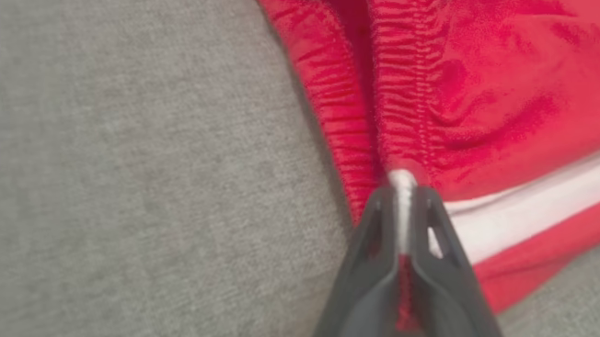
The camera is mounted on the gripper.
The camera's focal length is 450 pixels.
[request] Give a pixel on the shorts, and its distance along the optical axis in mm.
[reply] 524,28, 140 mm
